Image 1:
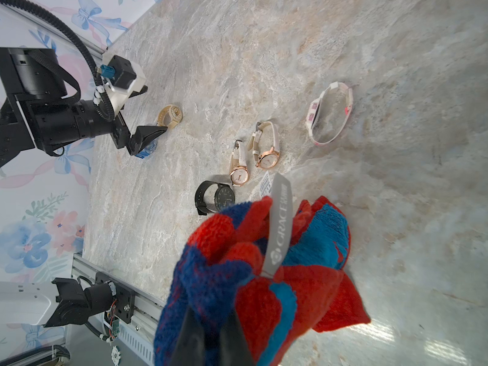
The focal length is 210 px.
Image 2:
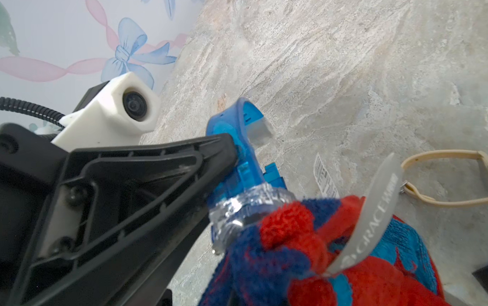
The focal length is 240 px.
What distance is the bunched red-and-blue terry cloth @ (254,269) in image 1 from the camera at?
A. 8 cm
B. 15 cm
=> A.
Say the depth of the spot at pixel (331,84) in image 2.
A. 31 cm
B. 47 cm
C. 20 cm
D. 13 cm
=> A.
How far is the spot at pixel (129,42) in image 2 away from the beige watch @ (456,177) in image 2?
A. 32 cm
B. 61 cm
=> B.
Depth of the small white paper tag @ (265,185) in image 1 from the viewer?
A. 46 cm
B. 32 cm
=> B.
